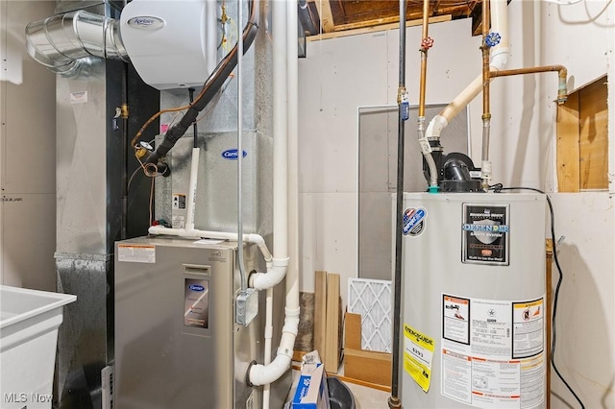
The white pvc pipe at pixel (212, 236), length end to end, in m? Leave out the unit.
0.45

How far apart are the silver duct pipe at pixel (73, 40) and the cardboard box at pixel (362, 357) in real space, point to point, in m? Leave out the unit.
1.99

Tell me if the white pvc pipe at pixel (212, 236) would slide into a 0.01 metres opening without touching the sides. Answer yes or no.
No

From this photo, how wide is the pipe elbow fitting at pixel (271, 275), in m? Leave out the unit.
0.09

